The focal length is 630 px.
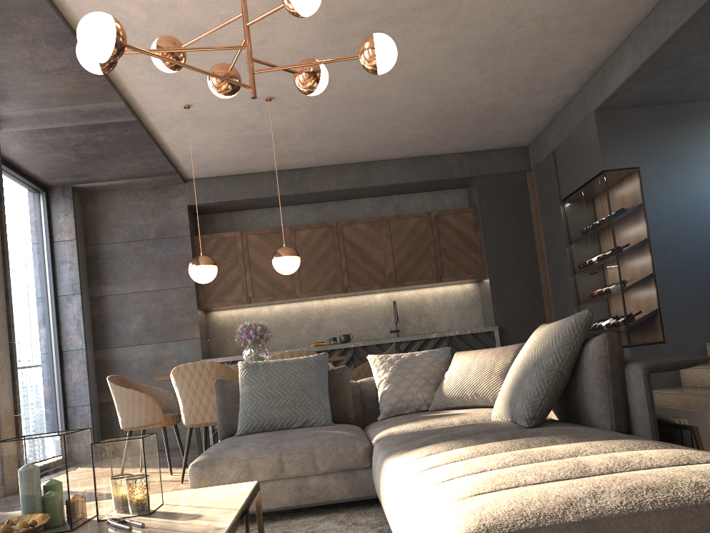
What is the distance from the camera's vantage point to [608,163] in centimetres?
588

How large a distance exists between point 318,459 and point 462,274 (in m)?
5.02

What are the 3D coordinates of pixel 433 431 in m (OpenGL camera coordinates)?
(0.31, -0.66, -2.47)

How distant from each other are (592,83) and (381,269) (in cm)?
296

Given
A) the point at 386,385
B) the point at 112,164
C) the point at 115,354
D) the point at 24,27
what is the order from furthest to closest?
the point at 115,354 → the point at 112,164 → the point at 24,27 → the point at 386,385

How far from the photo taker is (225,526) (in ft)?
4.88

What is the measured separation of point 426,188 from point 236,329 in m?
2.89

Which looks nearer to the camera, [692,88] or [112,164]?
[692,88]

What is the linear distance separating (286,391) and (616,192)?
12.9ft

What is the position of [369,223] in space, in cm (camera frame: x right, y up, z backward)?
(17, 50, -759)

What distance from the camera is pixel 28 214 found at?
6.53m

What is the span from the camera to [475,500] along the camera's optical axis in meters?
1.31

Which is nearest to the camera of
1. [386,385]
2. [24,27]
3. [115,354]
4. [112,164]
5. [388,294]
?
[386,385]

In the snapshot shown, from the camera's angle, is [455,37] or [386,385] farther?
[455,37]

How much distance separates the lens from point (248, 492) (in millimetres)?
1916

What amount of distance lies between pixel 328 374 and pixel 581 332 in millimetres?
1673

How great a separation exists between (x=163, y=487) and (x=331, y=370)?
162 centimetres

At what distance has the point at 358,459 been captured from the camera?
2805mm

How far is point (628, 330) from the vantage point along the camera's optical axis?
18.5ft

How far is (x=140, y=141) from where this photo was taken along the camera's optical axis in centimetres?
606

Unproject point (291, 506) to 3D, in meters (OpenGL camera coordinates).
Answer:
(-0.29, -1.09, -2.78)

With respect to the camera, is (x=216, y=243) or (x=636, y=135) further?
(x=216, y=243)

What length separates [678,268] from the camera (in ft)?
18.8
